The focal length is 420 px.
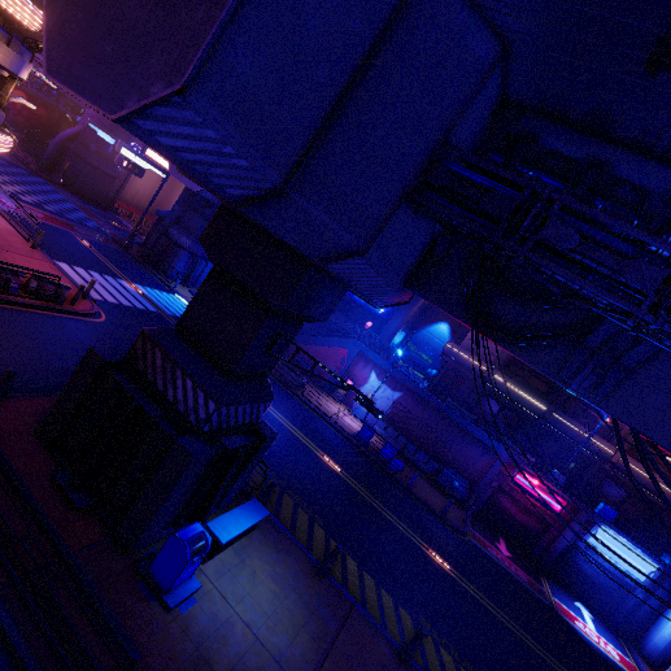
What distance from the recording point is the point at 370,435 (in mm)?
26614

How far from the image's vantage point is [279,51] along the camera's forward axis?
5.49 metres

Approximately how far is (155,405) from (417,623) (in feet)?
36.4

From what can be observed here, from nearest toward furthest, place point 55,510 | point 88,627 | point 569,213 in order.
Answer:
point 88,627 < point 55,510 < point 569,213

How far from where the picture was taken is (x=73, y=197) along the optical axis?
39.3 meters

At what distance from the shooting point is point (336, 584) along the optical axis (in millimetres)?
12578

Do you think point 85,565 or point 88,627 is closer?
point 88,627

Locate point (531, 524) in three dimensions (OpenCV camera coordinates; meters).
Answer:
(12.79, 12.45, 29.07)

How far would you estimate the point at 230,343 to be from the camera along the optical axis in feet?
32.1

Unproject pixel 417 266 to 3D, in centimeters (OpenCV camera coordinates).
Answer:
(226, -198, 1192)

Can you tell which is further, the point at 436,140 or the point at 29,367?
the point at 29,367

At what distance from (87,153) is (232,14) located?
46870 mm

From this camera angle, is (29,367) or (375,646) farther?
(29,367)

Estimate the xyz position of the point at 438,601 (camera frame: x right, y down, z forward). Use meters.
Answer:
(3.68, 9.74, 15.98)

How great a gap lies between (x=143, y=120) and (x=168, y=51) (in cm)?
86

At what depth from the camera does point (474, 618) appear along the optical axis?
16640 mm

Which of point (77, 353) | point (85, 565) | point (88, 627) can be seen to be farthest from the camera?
point (77, 353)

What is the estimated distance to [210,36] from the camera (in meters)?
4.53

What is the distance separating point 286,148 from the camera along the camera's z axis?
6.76m

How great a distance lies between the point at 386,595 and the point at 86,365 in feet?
38.8

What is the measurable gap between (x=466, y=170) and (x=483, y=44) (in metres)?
2.19

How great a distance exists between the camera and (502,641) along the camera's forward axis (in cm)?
1648

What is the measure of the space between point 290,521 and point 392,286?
872cm
